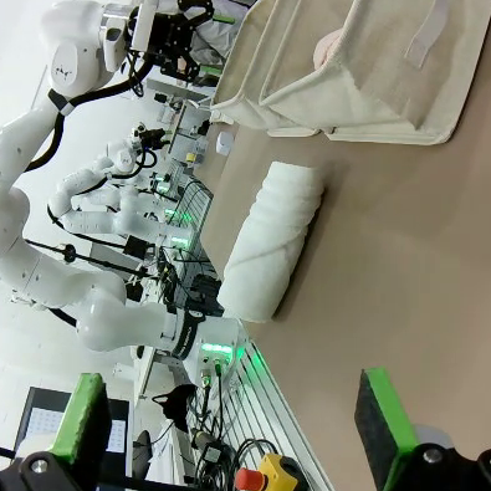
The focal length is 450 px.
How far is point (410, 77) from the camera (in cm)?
34.9
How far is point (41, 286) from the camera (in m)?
0.91
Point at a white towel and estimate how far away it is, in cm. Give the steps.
Pixel: (270, 240)
Opposite edges: (240, 319), (298, 167)
Span in the image = sqrt((298 - 240)^2 + (319 - 167)^2) = 163 px
Actual span: about 21.1 cm
Depth = focal length * actual span / span in the image = 450 * 21.1 / 163 = 58.3 cm
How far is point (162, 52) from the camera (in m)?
0.71
